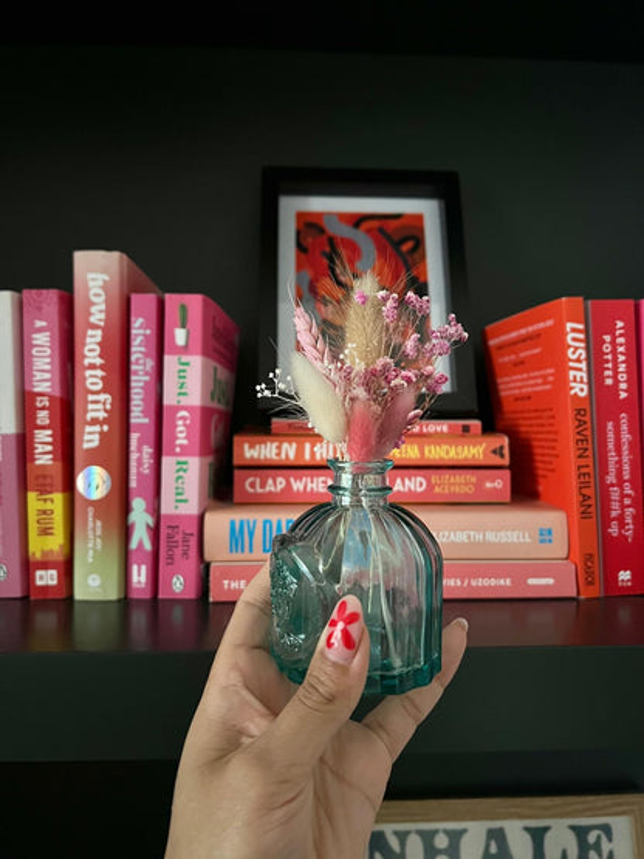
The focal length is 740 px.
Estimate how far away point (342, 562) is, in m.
0.34
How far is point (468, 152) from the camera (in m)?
0.62
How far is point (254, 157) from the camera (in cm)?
61.3
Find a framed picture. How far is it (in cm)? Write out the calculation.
Location: (359, 245)
Edges: (263, 208), (468, 313)
Apparent size = sqrt((468 - 263)**2 + (313 - 208)**2) = 230 px
Actual size ~ 18.0 cm
Depth = focal length * actual size / apparent size = 740 * 18.0 / 230 = 57.9 cm
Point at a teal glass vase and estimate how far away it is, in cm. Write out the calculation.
Location: (364, 571)
Edges: (330, 460), (389, 692)
Apparent size = sqrt((389 - 330)**2 + (692 - 460)**2) = 239 px
Actual size ~ 10.9 cm
Depth = focal length * actual size / apparent size = 740 * 10.9 / 239 = 33.7 cm
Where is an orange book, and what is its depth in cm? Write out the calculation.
Location: (548, 418)
Edges: (527, 310), (585, 595)
Apparent size = sqrt((585 - 527)**2 + (595 - 310)**2) = 291 px
Actual size ~ 18.7 cm
Depth = focal length * actual size / apparent size = 740 * 18.7 / 291 = 47.6 cm
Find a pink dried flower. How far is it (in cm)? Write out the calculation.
Location: (378, 364)
Edges: (355, 457), (395, 293)
Apparent size = sqrt((395 - 355)**2 + (457 - 293)**2) = 169 px
Actual size ~ 7.6 cm
Depth = focal length * actual size / apparent size = 740 * 7.6 / 169 = 33.3 cm
